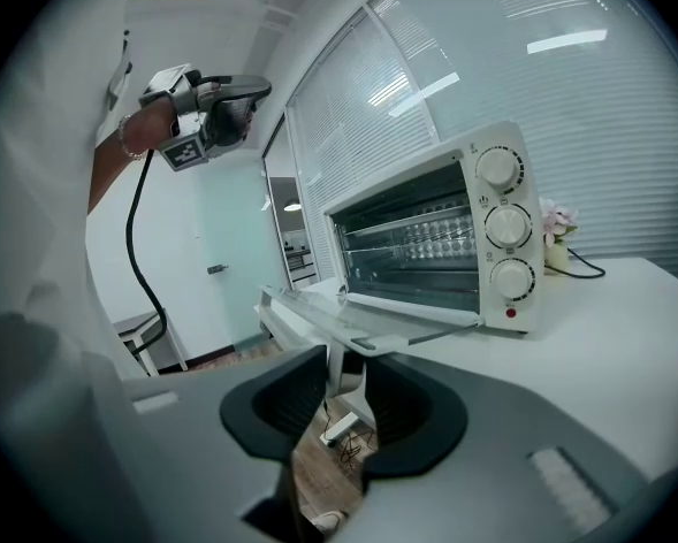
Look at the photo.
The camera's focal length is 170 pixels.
the surface at (363, 135) or the surface at (403, 184) nearer to camera
That's the surface at (403, 184).
Which is nearer to the camera, would you say: the surface at (358, 144) or the surface at (310, 268)?
That's the surface at (358, 144).
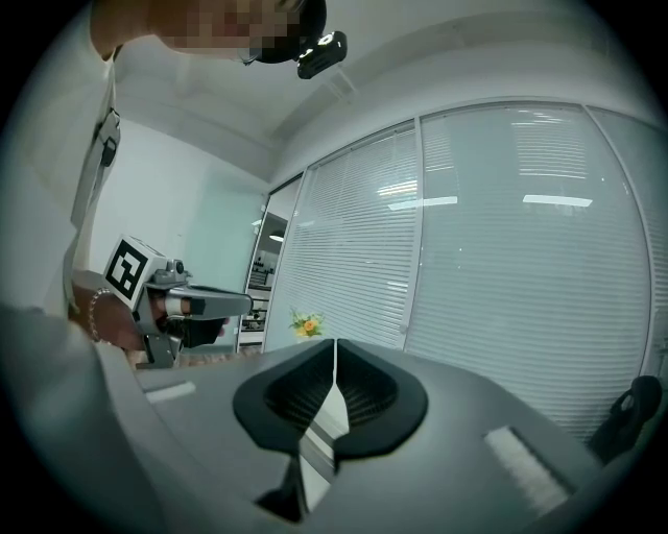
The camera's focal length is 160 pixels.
the surface at (385, 272) or the surface at (230, 352) nearer to camera
That's the surface at (385, 272).
Which is nearer to the camera, would you say: the surface at (307, 261) or the surface at (349, 241)?
That's the surface at (349, 241).
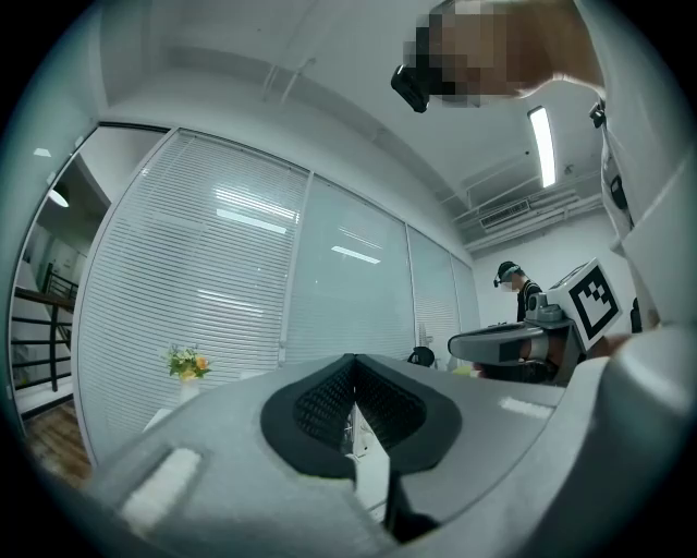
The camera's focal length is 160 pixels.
the surface at (268, 335) or the surface at (499, 259) nearer to camera
That's the surface at (268, 335).
Which is nearer to the camera, would you say: the surface at (474, 275) or the surface at (327, 273)?
That's the surface at (327, 273).
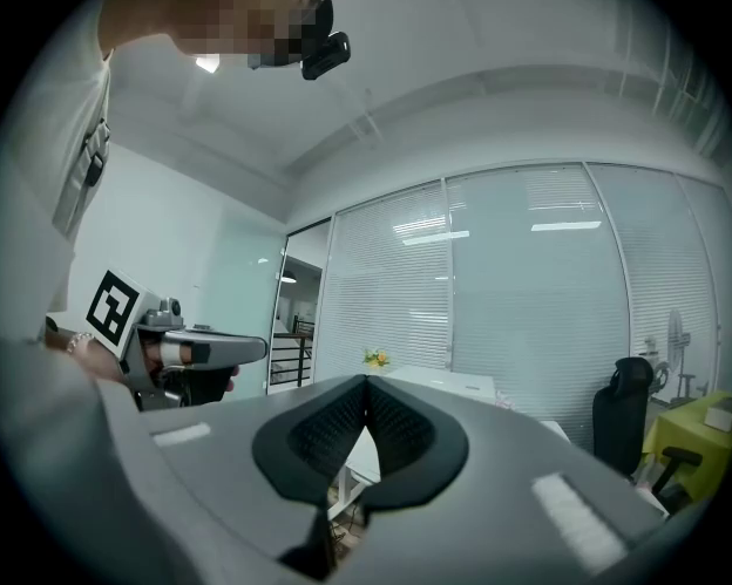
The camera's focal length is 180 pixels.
the surface at (325, 322) or the surface at (515, 360) nearer to camera
That's the surface at (515, 360).
Which is nearer to the camera, would you say: the surface at (439, 169) or the surface at (463, 319)?
That's the surface at (463, 319).
